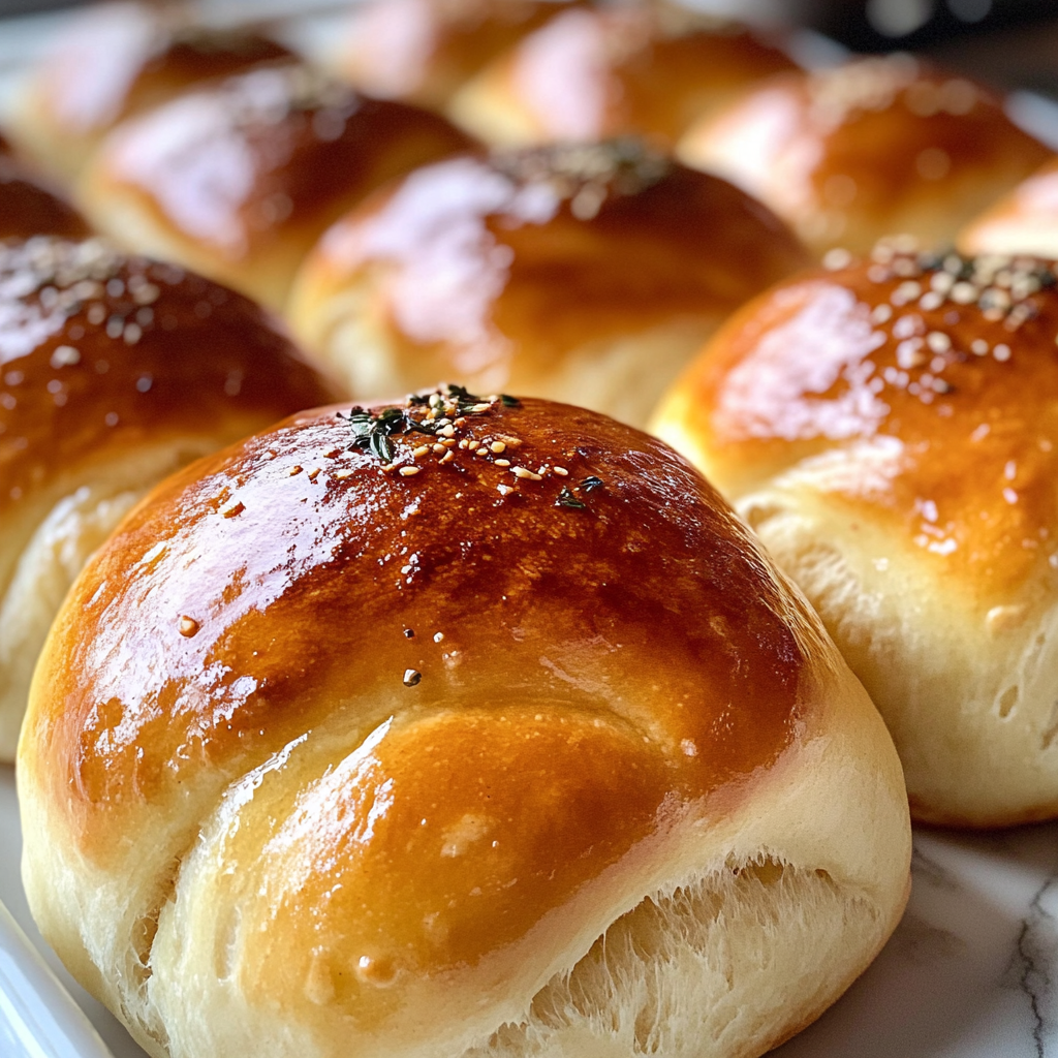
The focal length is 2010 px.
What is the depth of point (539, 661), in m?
0.20
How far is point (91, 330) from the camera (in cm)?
27.0
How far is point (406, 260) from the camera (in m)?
0.32
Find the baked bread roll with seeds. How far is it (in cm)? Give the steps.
Pixel: (537, 275)
Endpoints: (292, 301), (800, 246)
Apparent size = √((800 − 292)² + (301 − 246)²) = 511 px
Physical size ≈ 8.0 cm
Distance from the camera = focal length × physical size ÷ apparent size = 2010 × 8.0 ÷ 511 = 31.5 cm
